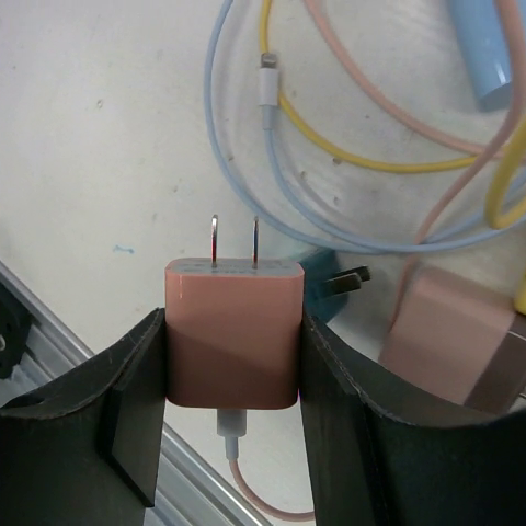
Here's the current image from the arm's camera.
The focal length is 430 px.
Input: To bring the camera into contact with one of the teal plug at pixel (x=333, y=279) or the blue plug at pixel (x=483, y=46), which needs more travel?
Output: The teal plug.
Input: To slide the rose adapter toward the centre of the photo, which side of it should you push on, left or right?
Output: Right.
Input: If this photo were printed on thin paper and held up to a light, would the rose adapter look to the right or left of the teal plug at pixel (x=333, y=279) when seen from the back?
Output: Left.
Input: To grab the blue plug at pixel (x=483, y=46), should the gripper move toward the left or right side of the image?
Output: Right.
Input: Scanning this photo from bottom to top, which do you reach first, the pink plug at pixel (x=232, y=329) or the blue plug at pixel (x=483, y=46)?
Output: The pink plug.
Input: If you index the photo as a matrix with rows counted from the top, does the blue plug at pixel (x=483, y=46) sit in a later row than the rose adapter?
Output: No.
